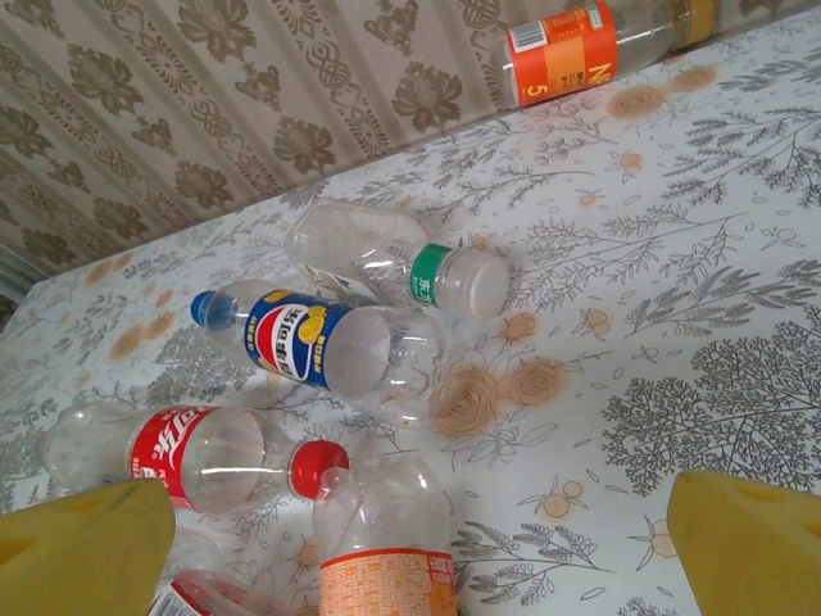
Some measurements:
**Question:** Measured directly from the gripper's fingertips, is the blue-labelled bottle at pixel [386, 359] more than 8.9 centimetres away? Yes or no?
**Answer:** Yes

**Question:** To reach the blue-labelled bottle in this image, which way should the green label go vertically?
**Answer:** Down

